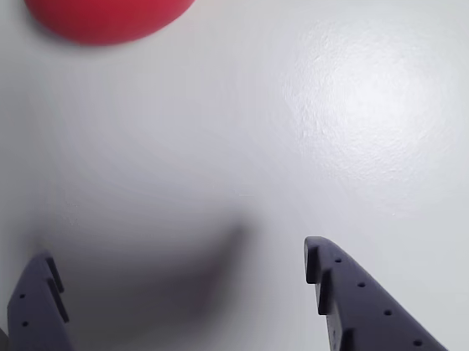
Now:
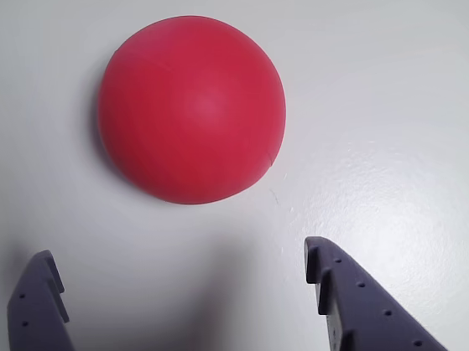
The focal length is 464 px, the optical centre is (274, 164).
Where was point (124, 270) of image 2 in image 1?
[67, 132]
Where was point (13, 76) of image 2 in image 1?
out of view
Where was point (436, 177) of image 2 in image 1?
[397, 11]
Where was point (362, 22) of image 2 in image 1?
out of view
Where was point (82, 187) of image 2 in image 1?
[25, 55]
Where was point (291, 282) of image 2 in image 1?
[238, 126]
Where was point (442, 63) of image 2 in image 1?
out of view
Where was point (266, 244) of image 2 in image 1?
[209, 86]
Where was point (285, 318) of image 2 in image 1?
[234, 168]
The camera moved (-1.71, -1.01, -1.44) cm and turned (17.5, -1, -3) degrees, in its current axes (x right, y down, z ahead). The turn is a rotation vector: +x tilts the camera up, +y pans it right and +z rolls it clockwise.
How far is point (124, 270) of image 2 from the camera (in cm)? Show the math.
Same point in image 1: (67, 132)
Lens distortion: too large to triangulate
Depth by eye ≈ 17.5 cm
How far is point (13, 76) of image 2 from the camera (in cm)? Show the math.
Same point in image 1: out of view, so can't triangulate
Depth by eye ≈ 19.6 cm
